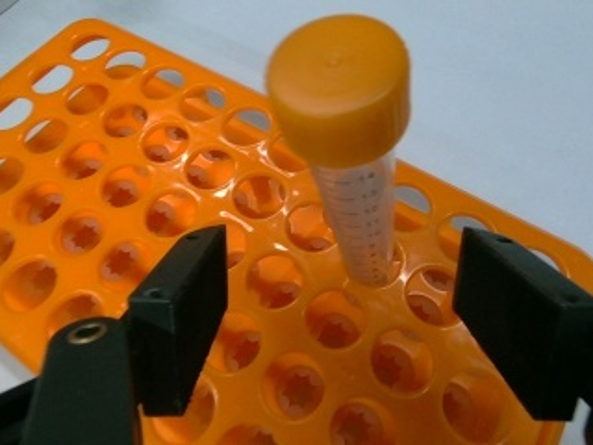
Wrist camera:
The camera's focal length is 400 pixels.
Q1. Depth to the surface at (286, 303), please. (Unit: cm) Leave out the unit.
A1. 13.0

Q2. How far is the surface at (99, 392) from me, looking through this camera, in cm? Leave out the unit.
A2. 4.9

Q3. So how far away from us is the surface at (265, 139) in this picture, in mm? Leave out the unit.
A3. 152

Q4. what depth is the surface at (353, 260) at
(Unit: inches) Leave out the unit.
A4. 4.3

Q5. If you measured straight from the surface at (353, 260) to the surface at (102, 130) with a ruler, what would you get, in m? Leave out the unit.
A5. 0.114

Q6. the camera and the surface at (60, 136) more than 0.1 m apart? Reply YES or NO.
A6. YES

